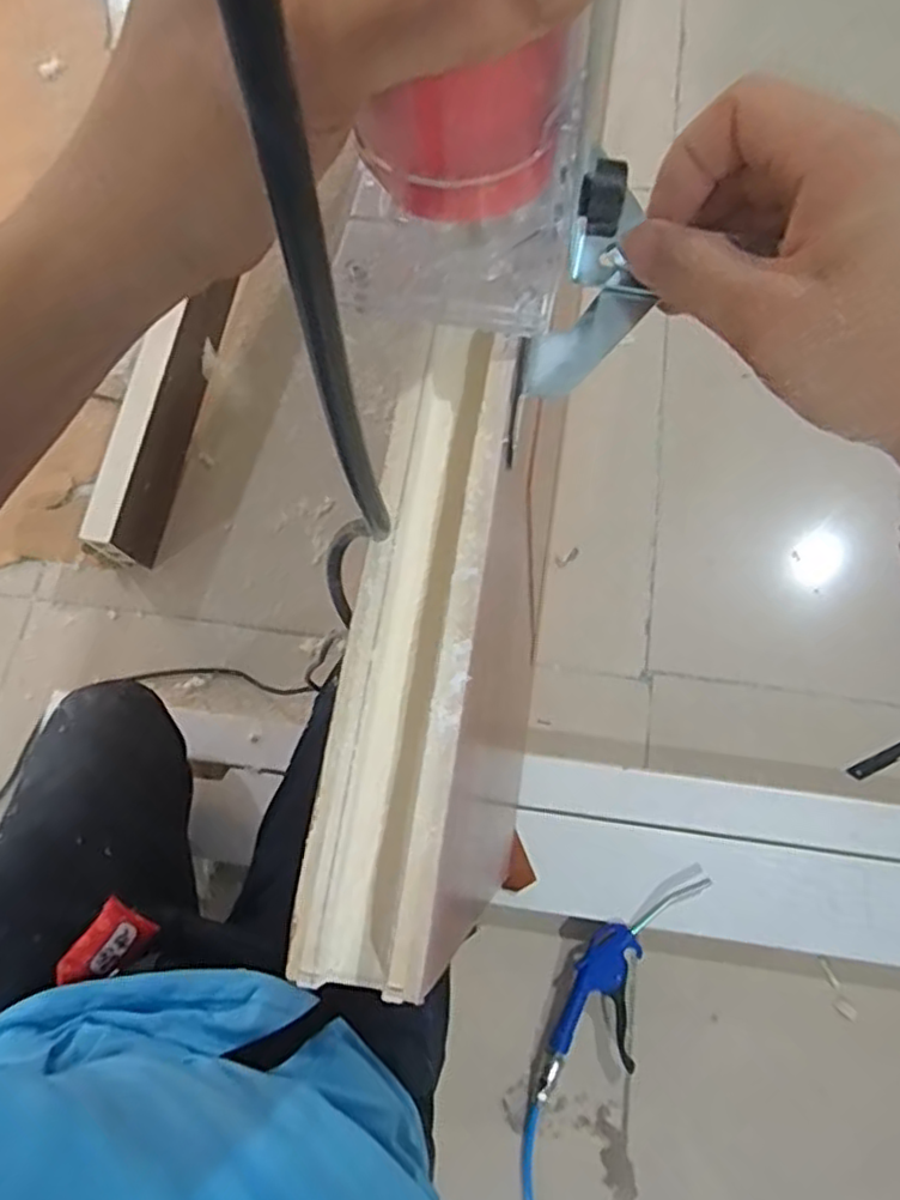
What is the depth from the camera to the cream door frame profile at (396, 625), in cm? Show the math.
Edge pixels: (504, 338), (378, 988)
Physical span across the view: about 21.3 cm
Span in the image = sqrt((504 - 378)^2 + (988 - 338)^2) = 662 px
Focal length: about 730 px
Depth = focal length * physical span / span in the image = 730 * 21.3 / 662 = 23.5 cm
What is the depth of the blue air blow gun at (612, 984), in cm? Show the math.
Edge pixels: (698, 867), (538, 1103)
Physical span across the view: about 30.3 cm
Span in the image = sqrt((698 - 538)^2 + (1103 - 867)^2) = 285 px
Depth = focal length * physical span / span in the image = 730 * 30.3 / 285 = 77.6 cm
